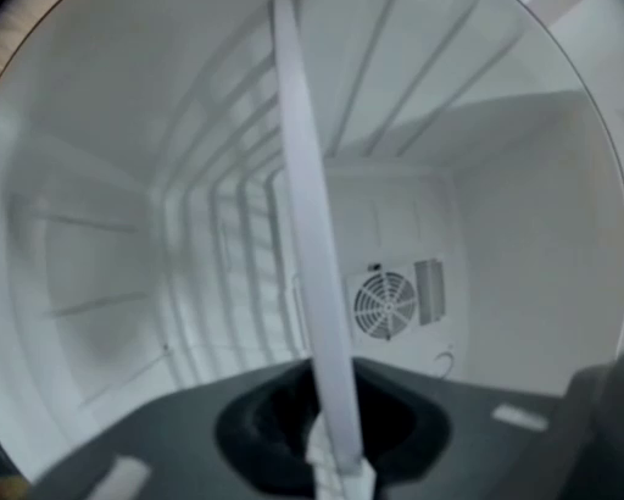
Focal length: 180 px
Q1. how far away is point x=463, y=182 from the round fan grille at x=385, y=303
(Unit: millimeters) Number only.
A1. 187

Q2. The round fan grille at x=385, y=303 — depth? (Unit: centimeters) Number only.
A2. 20.1

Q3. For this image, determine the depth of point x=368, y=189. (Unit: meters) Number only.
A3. 0.208

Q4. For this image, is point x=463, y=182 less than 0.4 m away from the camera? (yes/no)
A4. Yes.

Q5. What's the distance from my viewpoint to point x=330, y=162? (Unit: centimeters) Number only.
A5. 19.7

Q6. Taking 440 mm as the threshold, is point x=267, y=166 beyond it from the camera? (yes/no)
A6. No.

